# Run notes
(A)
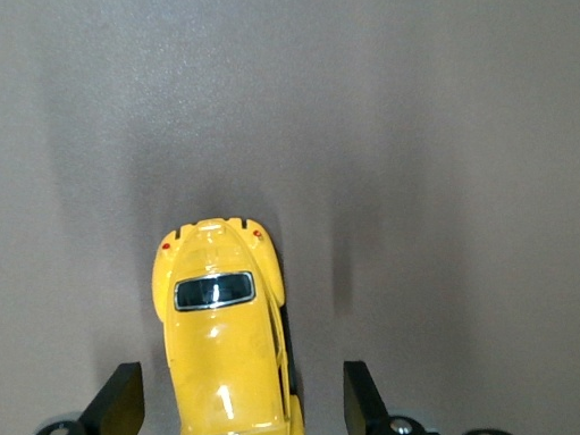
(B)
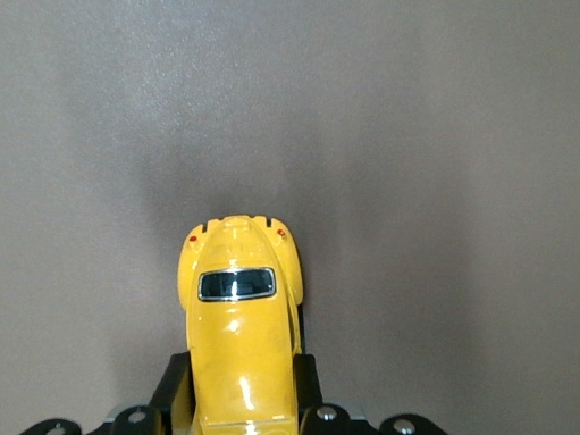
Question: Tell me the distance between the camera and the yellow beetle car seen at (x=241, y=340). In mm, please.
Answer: 146

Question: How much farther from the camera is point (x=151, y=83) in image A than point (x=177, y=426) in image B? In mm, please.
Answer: 32

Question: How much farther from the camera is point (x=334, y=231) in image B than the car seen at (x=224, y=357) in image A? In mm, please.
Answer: 37

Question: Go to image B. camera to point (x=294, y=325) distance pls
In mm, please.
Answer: 157

